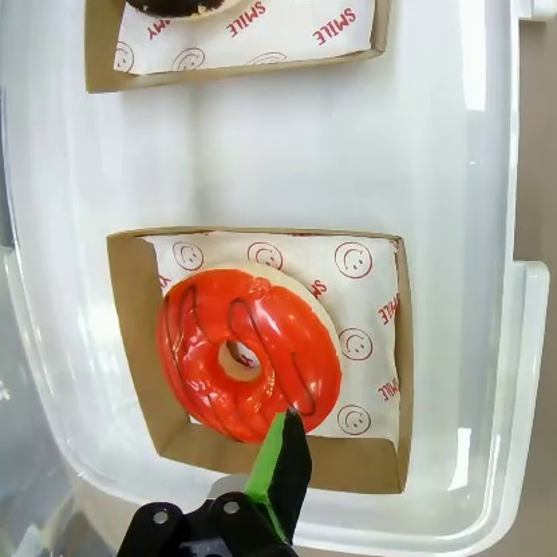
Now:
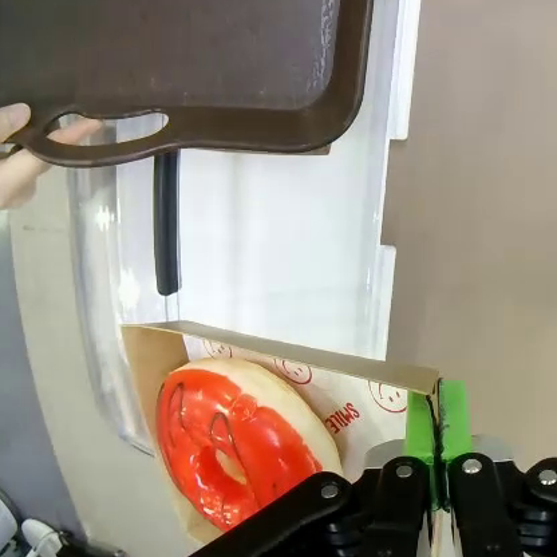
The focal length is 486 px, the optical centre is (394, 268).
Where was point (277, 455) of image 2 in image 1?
moved
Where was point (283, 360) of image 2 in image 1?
moved
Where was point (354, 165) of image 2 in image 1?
[440, 88]
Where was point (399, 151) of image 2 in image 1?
[535, 55]
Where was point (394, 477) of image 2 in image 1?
on the gripper
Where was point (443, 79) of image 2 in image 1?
out of view
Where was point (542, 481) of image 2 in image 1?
on the gripper
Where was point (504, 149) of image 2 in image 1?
out of view
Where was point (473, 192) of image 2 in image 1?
out of view
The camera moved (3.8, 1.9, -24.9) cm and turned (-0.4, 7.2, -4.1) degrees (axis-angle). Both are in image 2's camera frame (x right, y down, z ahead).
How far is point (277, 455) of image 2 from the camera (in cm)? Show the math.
Same point in image 1: it moved, so can't triangulate
Estimated depth ≈ 14.6 cm
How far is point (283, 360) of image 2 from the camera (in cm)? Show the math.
Same point in image 1: it moved, so can't triangulate
Estimated depth ≈ 16.2 cm
